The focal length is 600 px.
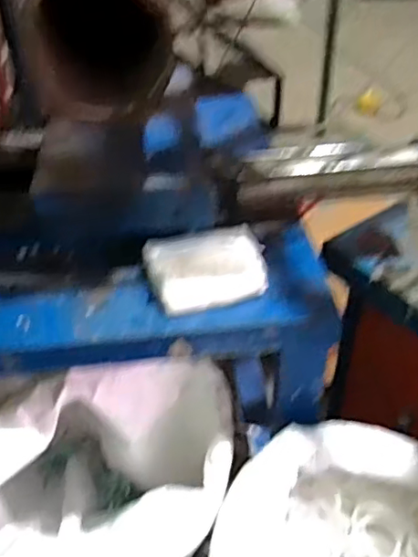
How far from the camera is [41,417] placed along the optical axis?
73.0 cm

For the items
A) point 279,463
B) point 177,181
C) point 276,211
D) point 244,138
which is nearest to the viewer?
point 177,181

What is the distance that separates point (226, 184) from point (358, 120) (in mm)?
1980

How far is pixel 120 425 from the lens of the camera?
2.592ft

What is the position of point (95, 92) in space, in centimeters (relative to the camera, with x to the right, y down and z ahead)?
(-12.9, -21.1, 68.7)

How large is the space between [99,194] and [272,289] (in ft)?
0.741

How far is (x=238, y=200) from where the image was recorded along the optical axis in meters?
0.756

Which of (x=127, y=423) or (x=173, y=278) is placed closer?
(x=173, y=278)

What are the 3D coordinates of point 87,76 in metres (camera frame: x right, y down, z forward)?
(-0.137, -0.226, 0.679)

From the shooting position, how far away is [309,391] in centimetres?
73.7

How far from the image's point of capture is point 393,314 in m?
0.839

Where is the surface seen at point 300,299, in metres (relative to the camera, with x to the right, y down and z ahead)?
(0.104, 0.024, 0.679)

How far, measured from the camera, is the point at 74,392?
731 mm

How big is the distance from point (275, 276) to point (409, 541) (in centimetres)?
36.9

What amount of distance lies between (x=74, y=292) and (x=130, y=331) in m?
0.092

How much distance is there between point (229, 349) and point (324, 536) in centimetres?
28.0

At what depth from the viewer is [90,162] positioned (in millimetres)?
674

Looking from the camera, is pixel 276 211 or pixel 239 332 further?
pixel 276 211

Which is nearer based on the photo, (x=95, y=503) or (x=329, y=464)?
(x=329, y=464)

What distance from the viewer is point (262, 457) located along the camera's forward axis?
28.54 inches

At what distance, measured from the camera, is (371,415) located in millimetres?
985

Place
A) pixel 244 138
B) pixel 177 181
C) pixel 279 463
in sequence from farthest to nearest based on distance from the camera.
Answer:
pixel 244 138 → pixel 279 463 → pixel 177 181

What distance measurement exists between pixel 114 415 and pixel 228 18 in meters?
1.771
